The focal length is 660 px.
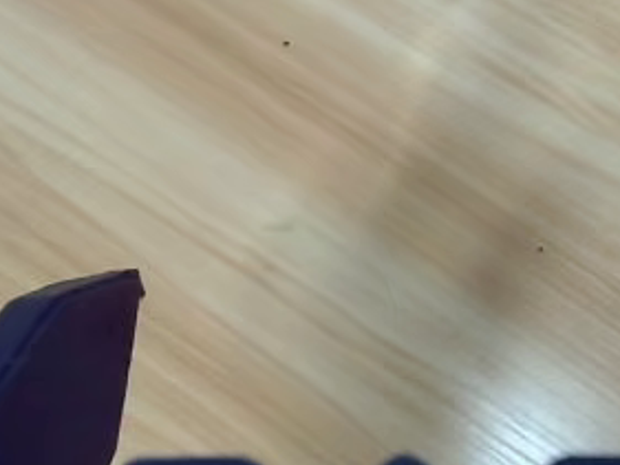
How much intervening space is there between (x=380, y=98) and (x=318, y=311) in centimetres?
10.9

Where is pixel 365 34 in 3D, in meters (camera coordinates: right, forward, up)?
(0.028, 0.334, 0.097)

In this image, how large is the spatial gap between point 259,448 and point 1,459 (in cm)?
24.0

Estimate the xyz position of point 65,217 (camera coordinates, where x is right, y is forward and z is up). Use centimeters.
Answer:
(-12.0, 34.7, 0.6)

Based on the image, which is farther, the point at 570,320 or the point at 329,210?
the point at 329,210

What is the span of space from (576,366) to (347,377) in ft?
0.350

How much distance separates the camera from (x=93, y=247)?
341 millimetres

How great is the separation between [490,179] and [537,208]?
0.026 metres

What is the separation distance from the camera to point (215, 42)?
0.349 m

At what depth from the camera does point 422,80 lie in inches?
12.76

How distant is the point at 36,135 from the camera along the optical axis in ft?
1.175

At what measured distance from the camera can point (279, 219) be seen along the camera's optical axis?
32.5cm

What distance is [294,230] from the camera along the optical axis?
32.2 cm

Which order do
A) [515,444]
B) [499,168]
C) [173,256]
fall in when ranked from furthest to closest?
1. [173,256]
2. [499,168]
3. [515,444]

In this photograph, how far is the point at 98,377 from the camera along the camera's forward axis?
10.4 centimetres

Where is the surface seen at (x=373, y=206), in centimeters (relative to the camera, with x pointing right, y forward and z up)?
(3.1, 31.7, 1.3)

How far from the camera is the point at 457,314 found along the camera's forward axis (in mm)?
299

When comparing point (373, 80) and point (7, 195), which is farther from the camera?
point (7, 195)

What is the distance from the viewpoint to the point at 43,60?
0.365 m

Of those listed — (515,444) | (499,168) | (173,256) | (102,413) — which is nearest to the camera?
(102,413)

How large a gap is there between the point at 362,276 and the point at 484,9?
0.471 feet

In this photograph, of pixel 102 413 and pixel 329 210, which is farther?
pixel 329 210

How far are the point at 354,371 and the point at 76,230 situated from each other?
0.155 metres
